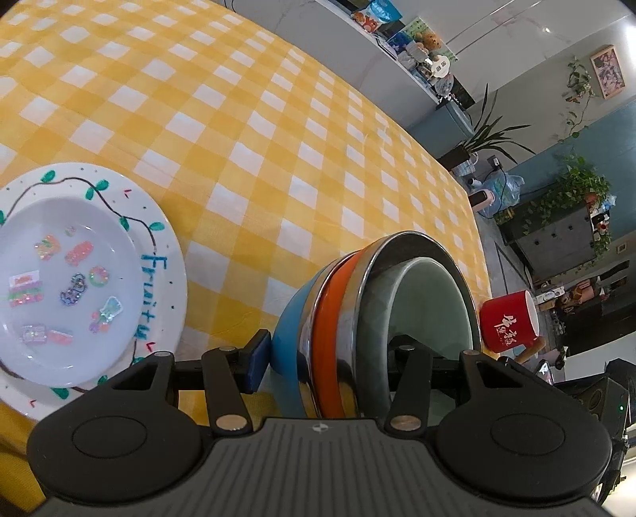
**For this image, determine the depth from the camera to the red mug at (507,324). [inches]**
14.7 inches.

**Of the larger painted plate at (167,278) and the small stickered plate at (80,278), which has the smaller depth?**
I'd say the small stickered plate.

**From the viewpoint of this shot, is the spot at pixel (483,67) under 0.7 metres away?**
nope

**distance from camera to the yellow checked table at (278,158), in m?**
The depth is 0.262 metres.

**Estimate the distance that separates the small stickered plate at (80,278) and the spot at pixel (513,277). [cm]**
Roughly 279.6 centimetres.

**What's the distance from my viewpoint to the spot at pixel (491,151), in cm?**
Somewhere near 191.8 centimetres.

